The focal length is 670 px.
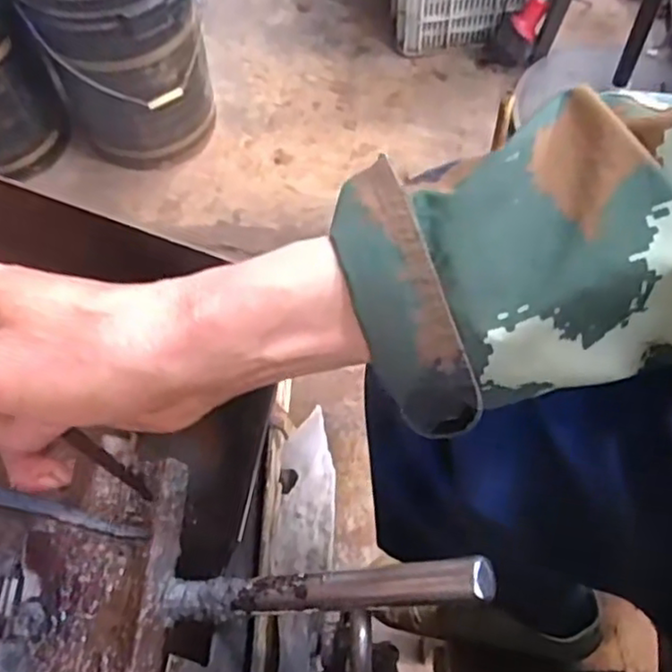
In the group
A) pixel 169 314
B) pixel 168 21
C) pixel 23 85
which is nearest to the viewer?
pixel 169 314

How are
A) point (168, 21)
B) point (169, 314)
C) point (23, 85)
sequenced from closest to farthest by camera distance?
point (169, 314), point (168, 21), point (23, 85)

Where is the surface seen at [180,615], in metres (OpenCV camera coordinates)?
(-0.083, 0.150, 0.336)

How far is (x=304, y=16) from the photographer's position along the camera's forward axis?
2.177m

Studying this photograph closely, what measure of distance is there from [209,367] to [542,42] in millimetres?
1870

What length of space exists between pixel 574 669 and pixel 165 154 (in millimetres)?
1538

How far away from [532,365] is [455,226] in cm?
6.2

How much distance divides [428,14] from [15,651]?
1850 millimetres

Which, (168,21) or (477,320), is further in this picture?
(168,21)

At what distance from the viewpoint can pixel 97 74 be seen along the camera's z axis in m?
1.540

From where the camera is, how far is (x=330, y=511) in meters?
0.585

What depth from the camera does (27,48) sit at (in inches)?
63.85

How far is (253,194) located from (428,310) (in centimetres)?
152.3

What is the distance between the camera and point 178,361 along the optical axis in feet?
0.787

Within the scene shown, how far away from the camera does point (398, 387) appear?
27.1cm

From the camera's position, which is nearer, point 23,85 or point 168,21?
point 168,21

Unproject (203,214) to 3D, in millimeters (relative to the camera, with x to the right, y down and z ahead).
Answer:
(-311, -265, 1682)

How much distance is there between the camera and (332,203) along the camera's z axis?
5.570ft

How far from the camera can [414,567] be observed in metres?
0.275

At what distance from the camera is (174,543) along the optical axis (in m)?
0.354

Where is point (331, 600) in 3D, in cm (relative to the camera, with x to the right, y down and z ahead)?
(-0.2, 12.5, 29.5)

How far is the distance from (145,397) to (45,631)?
166mm
